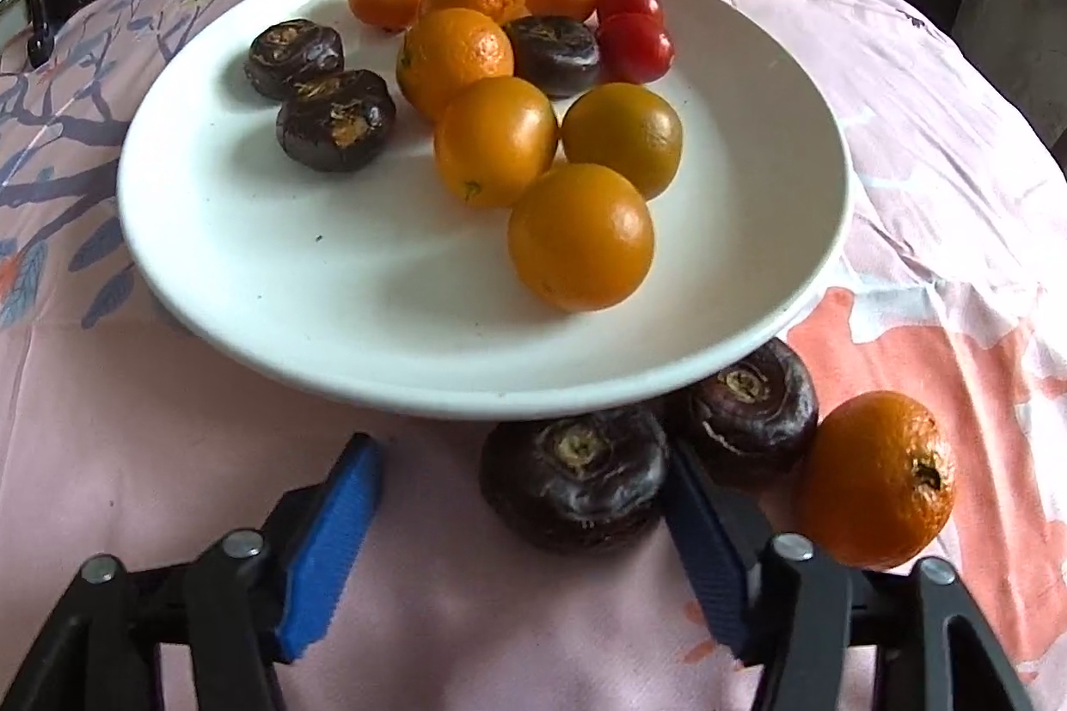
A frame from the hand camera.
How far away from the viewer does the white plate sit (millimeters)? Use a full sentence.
From where the picture was taken, the white plate is about 140 mm away.
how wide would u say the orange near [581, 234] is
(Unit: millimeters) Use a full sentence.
Side to side, the width of the orange near [581, 234] is about 35 mm.
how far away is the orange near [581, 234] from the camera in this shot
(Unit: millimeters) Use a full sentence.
The orange near [581, 234] has a depth from the camera of 118 mm.
